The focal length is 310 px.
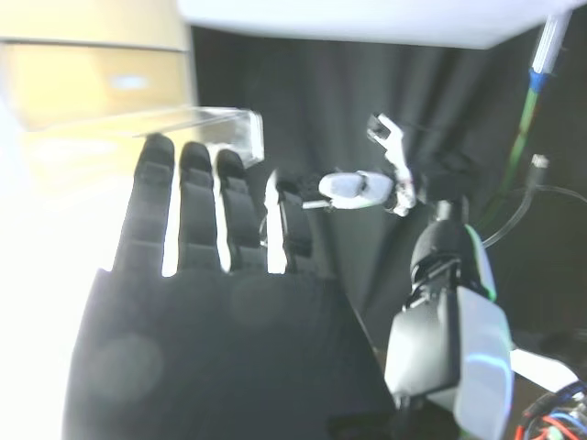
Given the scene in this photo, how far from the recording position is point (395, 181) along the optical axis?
484mm

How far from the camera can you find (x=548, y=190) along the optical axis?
0.853 metres

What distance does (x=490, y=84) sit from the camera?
0.743 metres

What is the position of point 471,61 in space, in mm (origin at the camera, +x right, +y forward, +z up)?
(411, 728, 440)

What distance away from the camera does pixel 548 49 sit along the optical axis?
0.412 m

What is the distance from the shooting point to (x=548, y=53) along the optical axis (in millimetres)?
414

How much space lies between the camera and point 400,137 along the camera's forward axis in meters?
0.496

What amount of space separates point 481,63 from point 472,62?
2.2cm

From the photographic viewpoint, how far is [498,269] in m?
1.001

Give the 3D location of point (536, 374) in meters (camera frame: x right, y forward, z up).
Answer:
(0.348, 0.445, -0.197)

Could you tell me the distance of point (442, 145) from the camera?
0.834m

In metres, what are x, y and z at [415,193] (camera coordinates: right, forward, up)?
(0.181, 0.490, 0.078)

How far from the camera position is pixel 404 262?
1037 mm
